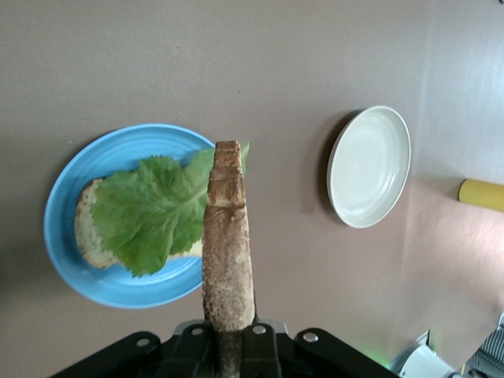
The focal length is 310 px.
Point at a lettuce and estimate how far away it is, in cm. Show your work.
Pixel: (153, 209)
Edges: (149, 158), (164, 263)
Size in the image = √((164 - 149)² + (263 - 158)²) = 106 px
Actual size ≈ 10.8 cm
Depth = focal length × actual size / size in the image = 310 × 10.8 / 106 = 31.6 cm
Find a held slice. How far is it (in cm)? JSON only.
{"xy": [228, 236], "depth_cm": 12.5}
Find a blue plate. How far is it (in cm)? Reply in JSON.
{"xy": [59, 236], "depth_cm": 27.8}
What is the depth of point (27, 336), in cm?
29.8
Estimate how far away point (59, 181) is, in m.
0.261
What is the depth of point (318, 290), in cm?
52.7
